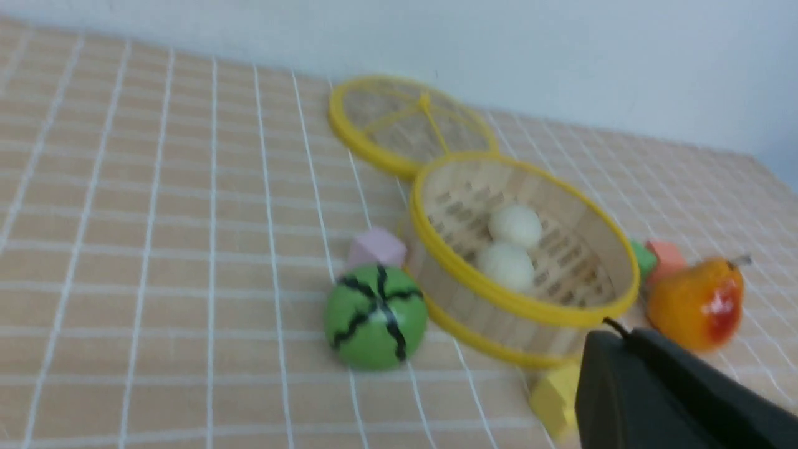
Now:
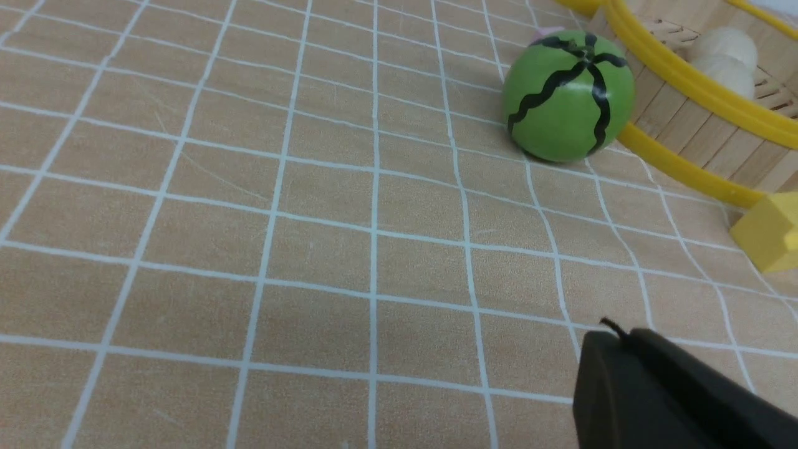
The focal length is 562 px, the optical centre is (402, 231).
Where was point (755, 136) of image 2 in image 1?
[531, 322]
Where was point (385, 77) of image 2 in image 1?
[221, 310]
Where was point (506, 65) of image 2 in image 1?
[336, 262]
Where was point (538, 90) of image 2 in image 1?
[345, 328]
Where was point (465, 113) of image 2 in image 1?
[297, 332]
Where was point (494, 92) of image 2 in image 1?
[323, 302]
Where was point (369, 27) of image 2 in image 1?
[206, 252]
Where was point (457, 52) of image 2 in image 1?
[291, 260]
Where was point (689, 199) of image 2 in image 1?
[495, 373]
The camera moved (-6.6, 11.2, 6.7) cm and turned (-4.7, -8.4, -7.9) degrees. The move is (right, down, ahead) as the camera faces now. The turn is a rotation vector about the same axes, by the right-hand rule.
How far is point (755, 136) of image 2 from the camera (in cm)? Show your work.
Same point in image 1: (531, 322)
Lens distortion: small
Without the rotation = (531, 322) rotated by (4.7, 8.4, 7.9) degrees = (608, 301)
Parallax in y = 301 − 136 = 165 px
Pixels from centre = 301 − 231 = 70 px
Depth = (focal length × move down − pixels from centre × move ahead) ÷ parallax = (562 × 11.2 − 70 × 6.7) ÷ 165 = (6294.4 − 469) ÷ 165 = 5825.4 ÷ 165 = 35.3 cm
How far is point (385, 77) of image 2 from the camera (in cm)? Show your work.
Same point in image 1: (221, 310)
Lens distortion: small
Without the rotation = (221, 310) rotated by (4.7, 8.4, 7.9) degrees = (304, 243)
Parallax in y = 243 − 77 = 166 px
Pixels from centre = 243 − 231 = 12 px
Depth = (focal length × move down − pixels from centre × move ahead) ÷ parallax = (562 × 11.2 − 12 × 6.7) ÷ 166 = (6294.4 − 80.4) ÷ 166 = 6214 ÷ 166 = 37.4 cm
